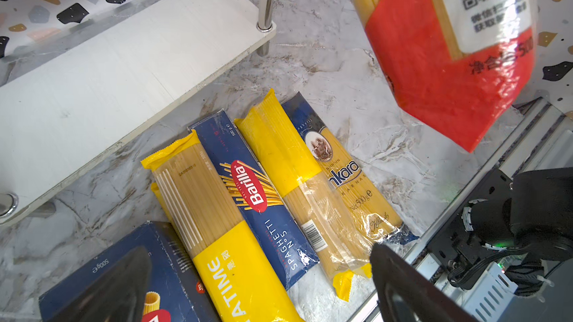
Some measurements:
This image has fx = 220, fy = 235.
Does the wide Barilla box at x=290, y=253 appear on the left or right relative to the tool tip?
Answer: From what I can see, right.
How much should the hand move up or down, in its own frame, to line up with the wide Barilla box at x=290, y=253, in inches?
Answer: Move 7.5 inches down.
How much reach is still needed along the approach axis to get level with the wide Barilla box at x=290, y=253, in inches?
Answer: About 5.5 inches.
